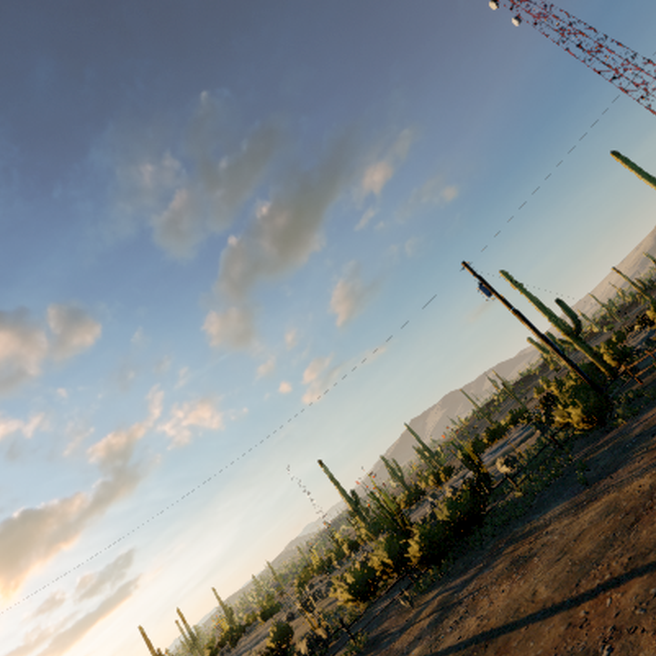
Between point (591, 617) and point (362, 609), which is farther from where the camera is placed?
point (362, 609)

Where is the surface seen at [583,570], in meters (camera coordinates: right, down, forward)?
(4.39, 4.18, 9.67)

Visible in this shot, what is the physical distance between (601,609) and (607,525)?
329cm

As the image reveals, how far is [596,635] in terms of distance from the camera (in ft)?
24.0

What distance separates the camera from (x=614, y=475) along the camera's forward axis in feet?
45.2

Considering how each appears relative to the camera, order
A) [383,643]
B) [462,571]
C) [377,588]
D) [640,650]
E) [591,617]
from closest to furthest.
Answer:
1. [640,650]
2. [591,617]
3. [383,643]
4. [462,571]
5. [377,588]

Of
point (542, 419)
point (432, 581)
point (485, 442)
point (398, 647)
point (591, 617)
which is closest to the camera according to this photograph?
point (591, 617)

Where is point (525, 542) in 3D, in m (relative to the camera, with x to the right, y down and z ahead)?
(5.05, 5.50, 14.23)

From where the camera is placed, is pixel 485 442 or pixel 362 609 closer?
pixel 362 609

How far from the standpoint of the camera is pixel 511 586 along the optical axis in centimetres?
1166

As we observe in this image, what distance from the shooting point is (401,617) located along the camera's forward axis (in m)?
16.7

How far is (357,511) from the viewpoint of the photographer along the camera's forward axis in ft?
199

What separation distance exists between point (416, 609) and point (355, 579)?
7190mm

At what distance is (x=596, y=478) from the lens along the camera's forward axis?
14.8 metres

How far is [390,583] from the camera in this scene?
77.0 feet

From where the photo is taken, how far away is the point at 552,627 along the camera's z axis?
8549mm

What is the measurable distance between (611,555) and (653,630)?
3.13 metres

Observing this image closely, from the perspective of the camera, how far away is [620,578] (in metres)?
8.28

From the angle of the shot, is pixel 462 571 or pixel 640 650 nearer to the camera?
pixel 640 650

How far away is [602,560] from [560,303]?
25.8 meters

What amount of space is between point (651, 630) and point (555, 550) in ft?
18.2

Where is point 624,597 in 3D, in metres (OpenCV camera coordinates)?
(4.01, 3.66, 7.65)

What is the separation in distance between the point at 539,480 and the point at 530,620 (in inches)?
395
